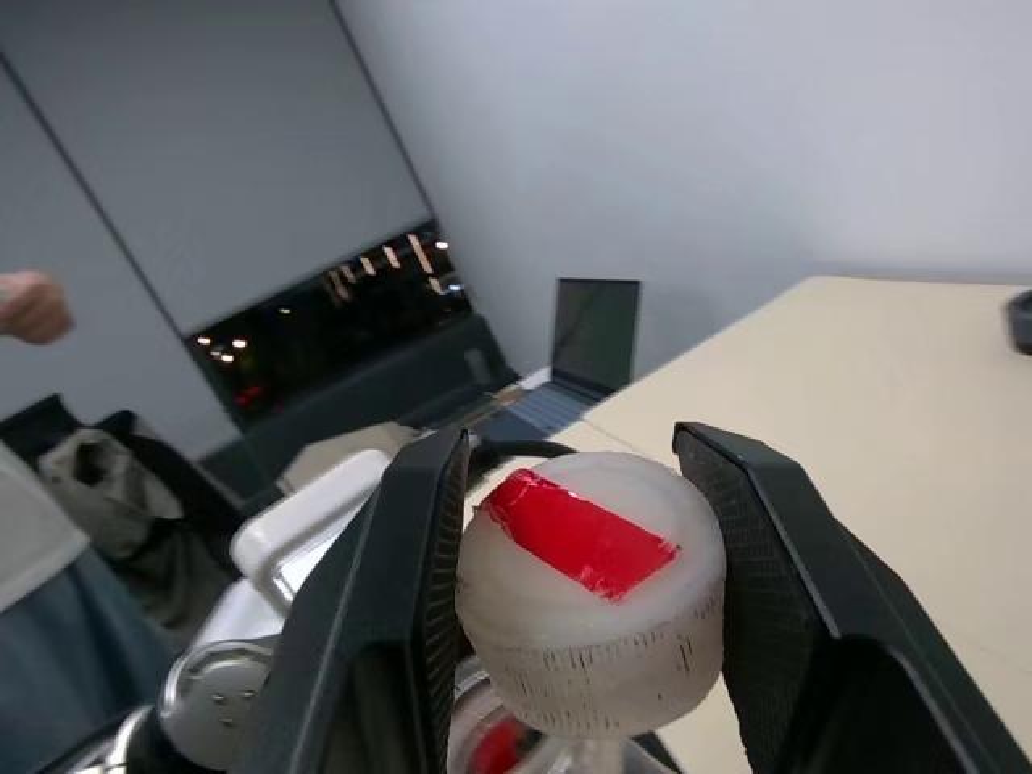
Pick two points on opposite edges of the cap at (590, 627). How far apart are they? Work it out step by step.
True span ≈ 3.7 cm
Edges: (590, 453), (590, 736)
Span in pixels = 736 − 453 = 283 px
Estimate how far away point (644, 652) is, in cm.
7.4
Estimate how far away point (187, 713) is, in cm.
26.0
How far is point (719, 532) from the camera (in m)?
0.080
